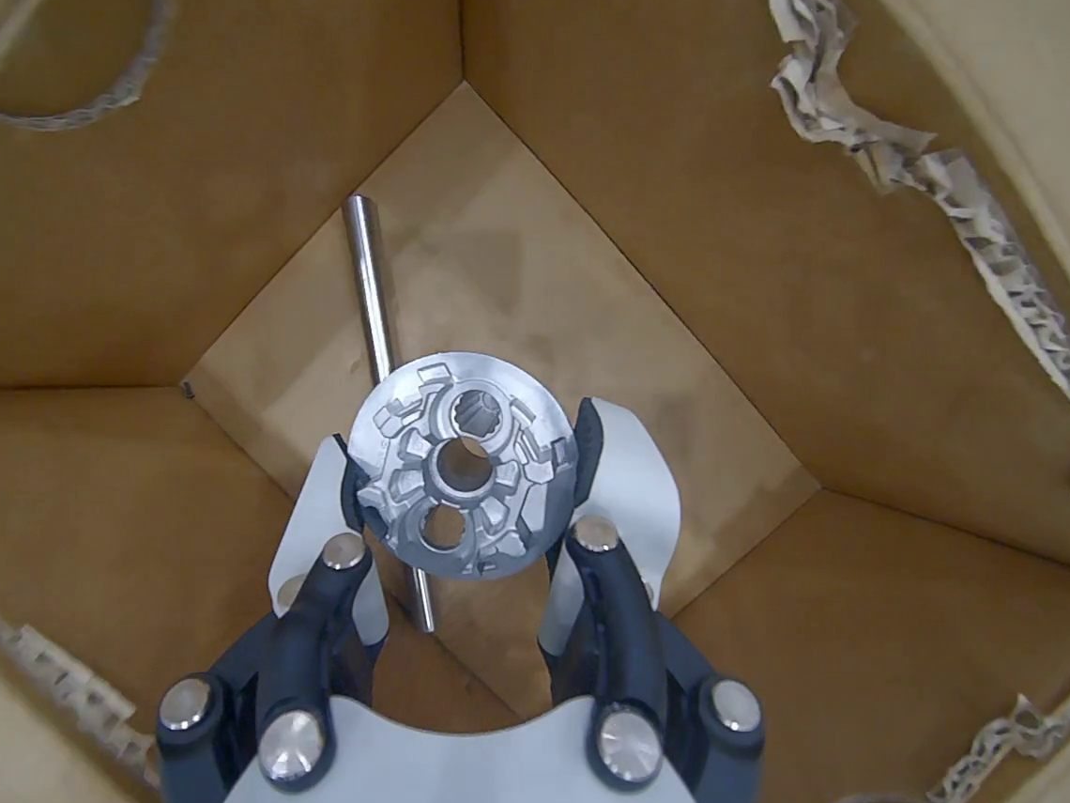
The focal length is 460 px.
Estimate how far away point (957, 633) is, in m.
0.146
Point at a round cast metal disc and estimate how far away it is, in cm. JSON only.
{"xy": [421, 511], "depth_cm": 11.4}
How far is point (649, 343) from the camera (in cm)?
23.7
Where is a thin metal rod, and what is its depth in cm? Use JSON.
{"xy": [368, 279], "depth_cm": 22.5}
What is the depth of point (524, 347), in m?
0.239
